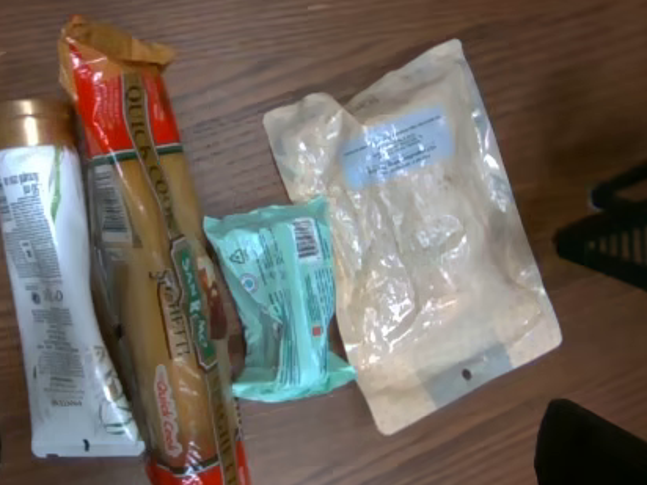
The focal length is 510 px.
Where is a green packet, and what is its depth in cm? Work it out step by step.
Position in the image: (274, 239)
Edge pixels: (263, 207), (296, 397)
Apparent span = √((296 - 263)² + (397 - 207)²) = 193 px
Physical span ≈ 12.3 cm
Depth = focal length × physical span / apparent span = 510 × 12.3 / 193 = 32.5 cm
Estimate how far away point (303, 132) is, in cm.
33.6
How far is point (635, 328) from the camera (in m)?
0.405
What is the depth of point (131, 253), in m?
0.280
